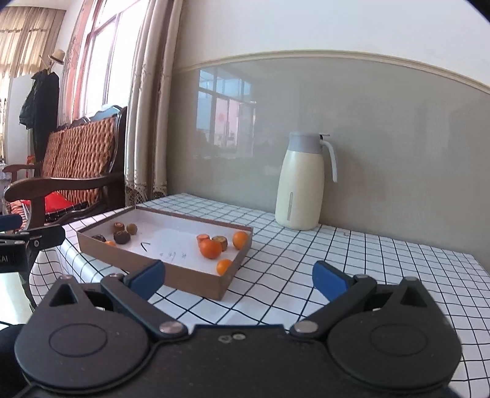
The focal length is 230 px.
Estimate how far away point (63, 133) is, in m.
1.410
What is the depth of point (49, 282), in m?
0.431
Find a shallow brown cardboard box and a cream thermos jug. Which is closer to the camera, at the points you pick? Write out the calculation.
Shallow brown cardboard box: at (195, 277), depth ~ 31.8 cm
Cream thermos jug: at (301, 183), depth ~ 58.9 cm
Comparison: 31.8 < 58.9
Answer: shallow brown cardboard box
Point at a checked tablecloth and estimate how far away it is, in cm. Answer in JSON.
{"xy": [352, 259], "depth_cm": 46.4}
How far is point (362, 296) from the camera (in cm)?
7.1
